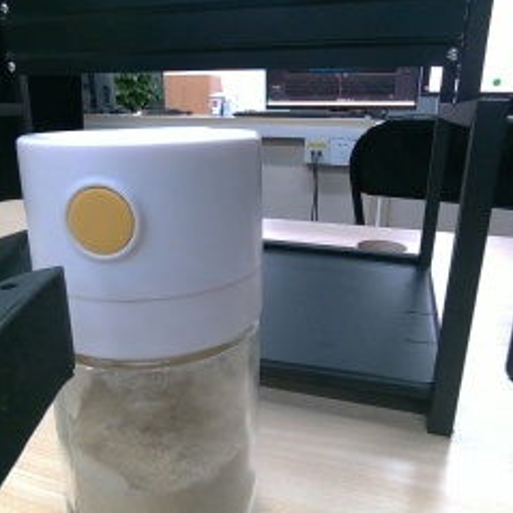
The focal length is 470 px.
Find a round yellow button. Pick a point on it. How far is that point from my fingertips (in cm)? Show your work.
Where the fingertips would meet: at (284, 282), depth ≈ 11.2 cm
Round yellow button: at (99, 222), depth ≈ 8.9 cm
Ahead = object depth - fingertip depth = 8.9 - 11.2 = -2.3 cm
Right of the fingertips ≈ -3.7 cm
Down from the fingertips ≈ -1.3 cm
Total distance = √(ahead² + right² + down²) = √((-2.3)² + (-3.7)² + (-1.3)²) = 4.5 cm
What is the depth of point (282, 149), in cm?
164.1
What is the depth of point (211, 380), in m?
0.11
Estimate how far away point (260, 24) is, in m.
0.34
